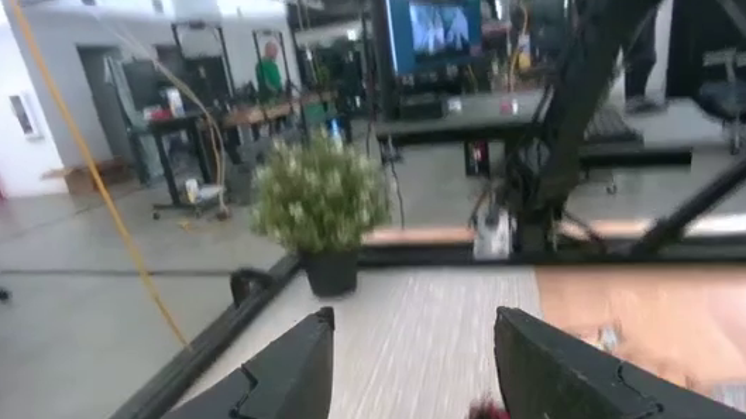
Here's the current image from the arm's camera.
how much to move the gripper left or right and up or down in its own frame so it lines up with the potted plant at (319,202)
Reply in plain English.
Move 2.7 inches left and 3.4 inches down.

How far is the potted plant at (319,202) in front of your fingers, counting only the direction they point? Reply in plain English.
The potted plant at (319,202): 16.9 inches.

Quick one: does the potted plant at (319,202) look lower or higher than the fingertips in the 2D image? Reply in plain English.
The potted plant at (319,202) is higher in the 2D image.

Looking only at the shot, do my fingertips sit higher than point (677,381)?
Yes.

